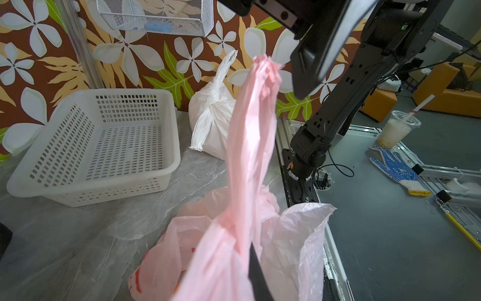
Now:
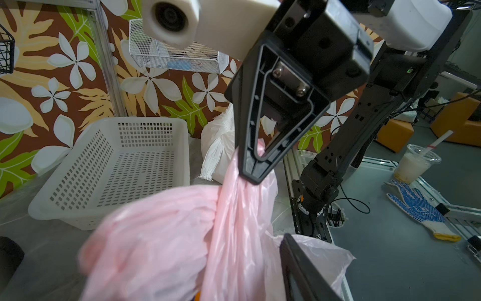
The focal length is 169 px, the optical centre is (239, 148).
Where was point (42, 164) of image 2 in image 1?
[15, 144]
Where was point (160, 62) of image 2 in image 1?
[136, 24]
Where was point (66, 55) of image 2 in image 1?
[21, 15]
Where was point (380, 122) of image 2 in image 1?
[370, 86]
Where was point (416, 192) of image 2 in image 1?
[396, 155]
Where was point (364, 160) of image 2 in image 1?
[350, 128]
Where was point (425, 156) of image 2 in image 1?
[406, 121]
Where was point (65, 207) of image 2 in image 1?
[48, 185]
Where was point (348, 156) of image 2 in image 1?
[337, 120]
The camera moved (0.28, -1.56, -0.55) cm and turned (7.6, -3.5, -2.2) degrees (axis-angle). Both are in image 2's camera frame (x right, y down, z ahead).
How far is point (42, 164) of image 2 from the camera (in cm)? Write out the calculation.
In image 1: (15, 144)
Lens distortion: small
Corrected for the turn = (15, 144) rotated by (-7.6, 3.5, 2.2) degrees = (41, 158)
Shift in y = 158 − 164 = -6 px, too small to triangulate
Depth ≈ 49.3 cm
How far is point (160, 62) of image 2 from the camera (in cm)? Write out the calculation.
In image 1: (136, 24)
Lens distortion: small, but non-square pixels can throw off triangulation
Depth ≈ 49.9 cm
